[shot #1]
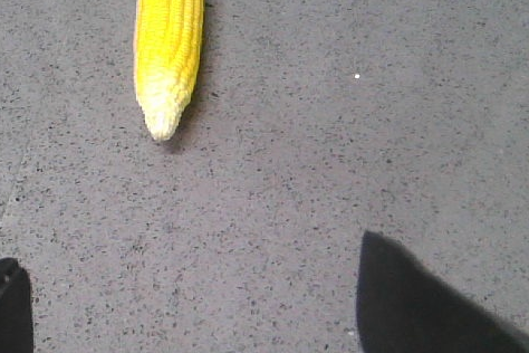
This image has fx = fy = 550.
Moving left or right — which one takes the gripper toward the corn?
left
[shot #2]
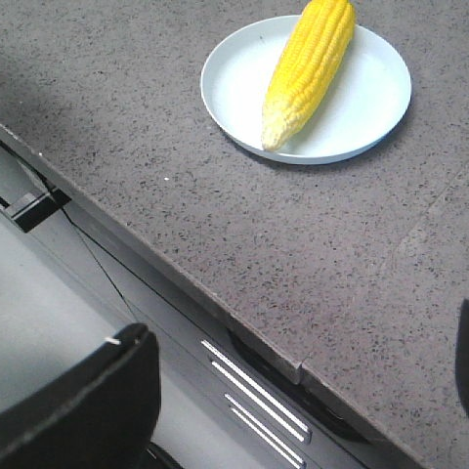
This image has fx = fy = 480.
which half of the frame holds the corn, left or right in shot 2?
right
